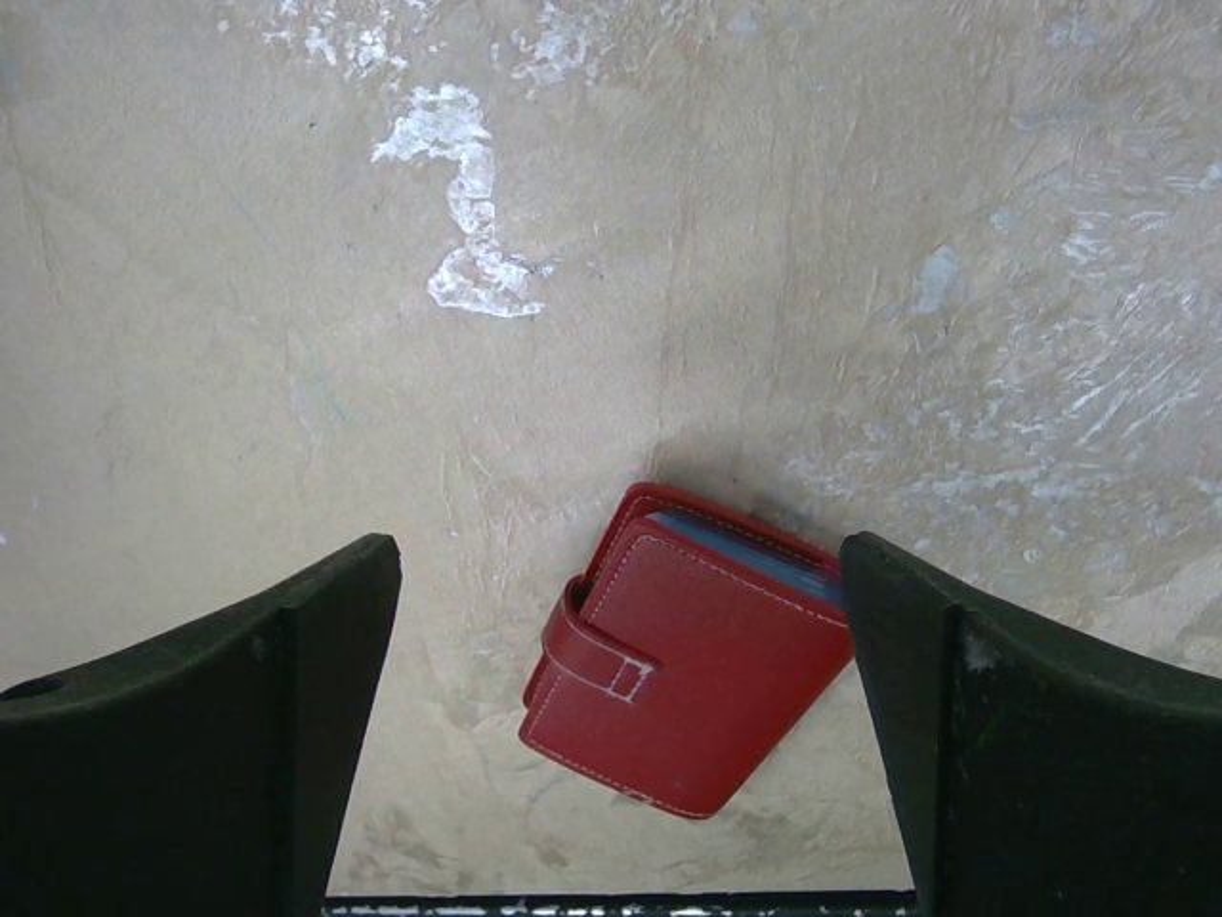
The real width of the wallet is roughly 7.7 centimeters.
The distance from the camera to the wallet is 20.8 centimeters.
